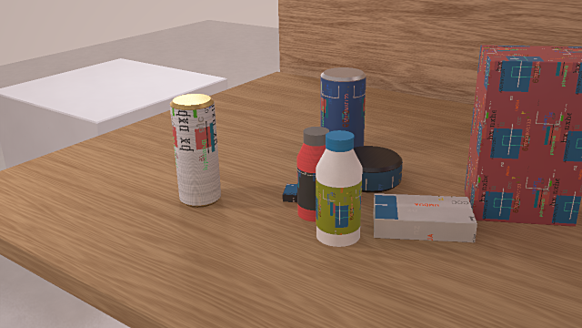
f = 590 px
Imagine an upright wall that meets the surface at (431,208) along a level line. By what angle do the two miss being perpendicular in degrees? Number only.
0
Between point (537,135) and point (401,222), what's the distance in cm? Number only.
17.6
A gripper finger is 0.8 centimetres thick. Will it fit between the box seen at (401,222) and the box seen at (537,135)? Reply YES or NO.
NO.
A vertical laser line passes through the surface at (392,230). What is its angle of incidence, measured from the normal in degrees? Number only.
90
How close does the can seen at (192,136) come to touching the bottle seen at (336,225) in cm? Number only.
14.4
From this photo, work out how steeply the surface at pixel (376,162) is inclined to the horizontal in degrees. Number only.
0
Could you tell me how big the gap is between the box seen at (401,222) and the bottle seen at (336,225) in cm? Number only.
1.5
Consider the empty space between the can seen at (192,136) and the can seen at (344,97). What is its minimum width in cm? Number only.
19.1
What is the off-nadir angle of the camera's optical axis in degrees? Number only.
66
